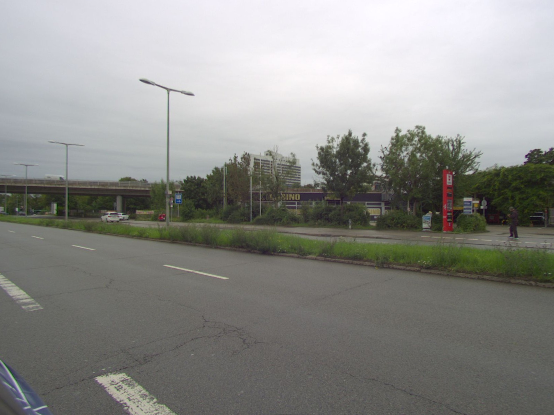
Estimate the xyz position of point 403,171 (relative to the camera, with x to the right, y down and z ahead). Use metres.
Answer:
(9.49, -2.61, 25.62)

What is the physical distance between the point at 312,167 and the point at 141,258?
75.6 feet

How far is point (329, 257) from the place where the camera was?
9623 mm

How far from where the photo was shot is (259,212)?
42.7m

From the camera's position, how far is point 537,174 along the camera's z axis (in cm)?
3382

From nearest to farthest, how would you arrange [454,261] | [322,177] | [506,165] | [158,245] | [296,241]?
[454,261] → [296,241] → [158,245] → [322,177] → [506,165]

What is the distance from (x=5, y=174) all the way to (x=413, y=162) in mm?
77582

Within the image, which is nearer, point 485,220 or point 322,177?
point 485,220

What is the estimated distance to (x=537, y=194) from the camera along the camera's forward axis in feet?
113

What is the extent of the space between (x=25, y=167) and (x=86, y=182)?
2833cm

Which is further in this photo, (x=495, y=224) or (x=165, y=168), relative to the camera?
(x=495, y=224)

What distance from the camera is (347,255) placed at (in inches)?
363

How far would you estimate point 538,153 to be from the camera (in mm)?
69857

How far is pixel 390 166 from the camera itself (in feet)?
90.0

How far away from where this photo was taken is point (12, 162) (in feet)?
171

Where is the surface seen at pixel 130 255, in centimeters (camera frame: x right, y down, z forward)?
(-452, 146, 1084)

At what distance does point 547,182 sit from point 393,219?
763 inches

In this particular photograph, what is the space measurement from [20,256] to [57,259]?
2.21 meters

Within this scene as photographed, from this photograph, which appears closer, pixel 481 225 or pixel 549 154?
pixel 481 225

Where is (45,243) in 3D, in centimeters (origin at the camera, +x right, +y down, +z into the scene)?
(-1025, 157, 1558)

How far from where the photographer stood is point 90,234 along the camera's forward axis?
847 inches

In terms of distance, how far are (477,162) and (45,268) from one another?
93.3ft

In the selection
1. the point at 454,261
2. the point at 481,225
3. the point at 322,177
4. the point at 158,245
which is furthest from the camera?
the point at 322,177
